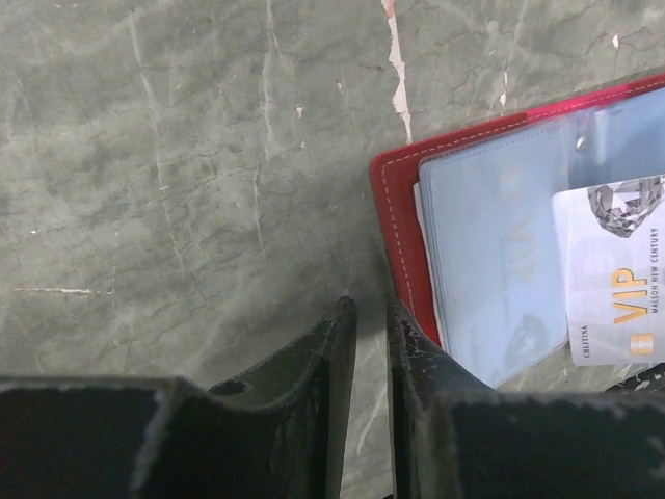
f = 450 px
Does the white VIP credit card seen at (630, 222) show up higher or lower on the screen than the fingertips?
higher
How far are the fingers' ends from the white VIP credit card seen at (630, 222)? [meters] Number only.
0.096
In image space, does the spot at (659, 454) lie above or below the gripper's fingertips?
below
